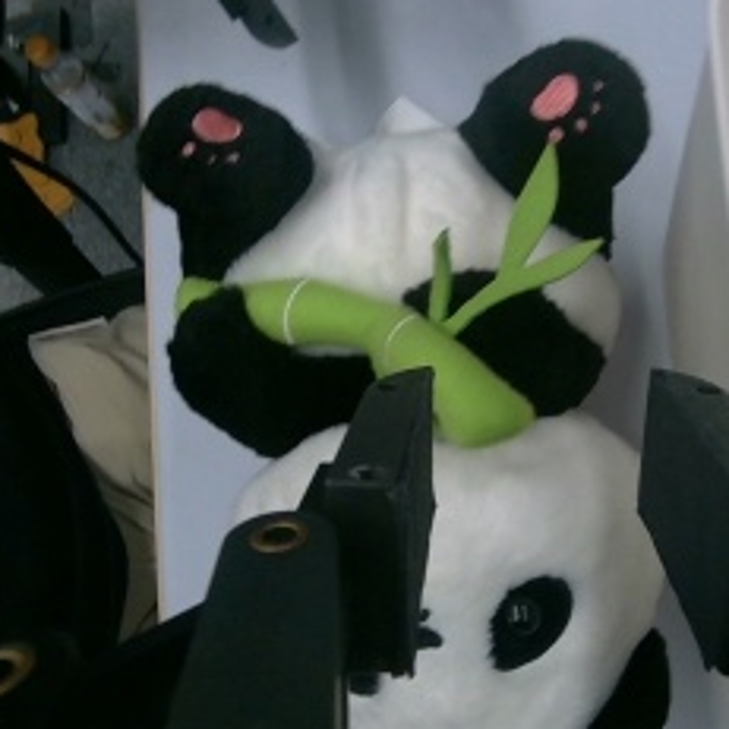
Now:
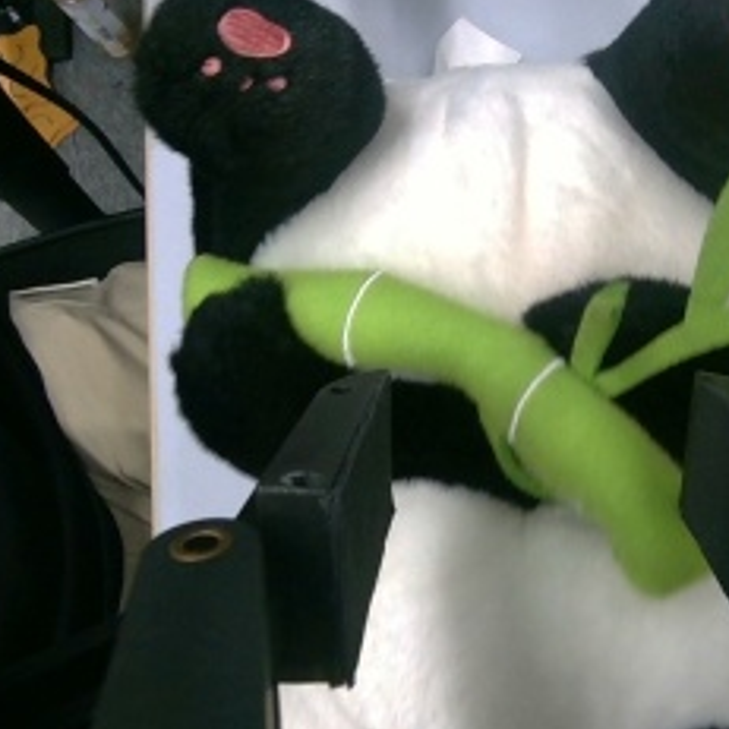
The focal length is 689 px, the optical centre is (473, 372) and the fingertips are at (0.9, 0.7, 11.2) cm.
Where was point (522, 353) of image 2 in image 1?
[395, 315]
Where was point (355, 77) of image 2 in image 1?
[285, 151]
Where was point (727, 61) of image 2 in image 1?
[525, 125]
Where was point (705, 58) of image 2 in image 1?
[514, 124]
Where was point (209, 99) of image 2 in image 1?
[188, 170]
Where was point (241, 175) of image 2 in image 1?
[211, 220]
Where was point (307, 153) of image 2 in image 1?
[256, 202]
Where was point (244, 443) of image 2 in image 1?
[220, 396]
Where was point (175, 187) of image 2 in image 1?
[167, 234]
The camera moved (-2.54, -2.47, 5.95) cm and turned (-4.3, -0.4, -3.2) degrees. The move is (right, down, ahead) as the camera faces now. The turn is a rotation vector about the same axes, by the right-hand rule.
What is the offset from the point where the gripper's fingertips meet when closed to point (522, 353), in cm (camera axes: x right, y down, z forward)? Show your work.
Match in image 1: (395, 315)
Lens distortion: small
Corrected for the turn = (395, 315) rotated by (4.3, 0.4, 3.2) degrees = (404, 258)
Parallax in x = 404 - 522 = -118 px
Pixels from centre = 404 - 473 = -69 px
Depth = (focal length · move right - pixels from centre · move ahead) / parallax = (689 · (-2.54) - (-69) · 5.95) / (-118) = (-1750.06 - (-410.55)) / (-118) = -1339.51 / (-118) = 11.4 cm
Right of the camera = (x - centre x) · depth / focal length = (522 - 473) · 11.4 / 689 = 0.8 cm
Down from the camera = (y - centre y) · depth / focal length = (353 - 372) · 11.4 / 689 = -0.3 cm
From the fingertips = (right, down, depth) - fingertips = (0.8, -0.3, 11.4) - (0.9, 0.7, 11.2) = (-0.1, -1.0, 0.2) cm
Between the fingers? yes
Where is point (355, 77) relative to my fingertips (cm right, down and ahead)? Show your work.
Match in image 1: (285, 151)
Lens distortion: small
Corrected for the turn = (285, 151) rotated by (4.3, 0.4, 3.2) degrees = (299, 83)
Parallax in x = 299 - 355 = -56 px
Pixels from centre = 299 - 473 = -174 px
Depth = (focal length · move right - pixels from centre · move ahead) / parallax = (689 · (-2.54) - (-174) · 5.95) / (-56) = (-1750.06 - (-1035.3)) / (-56) = -714.76 / (-56) = 12.8 cm
Right of the camera = (x - centre x) · depth / focal length = (355 - 473) · 12.8 / 689 = -2.2 cm
Down from the camera = (y - centre y) · depth / focal length = (77 - 372) · 12.8 / 689 = -5.5 cm
From the fingertips = (right, down, depth) - fingertips = (-2.2, -5.5, 12.8) - (0.9, 0.7, 11.2) = (-3.1, -6.2, 1.6) cm
Between the fingers? no
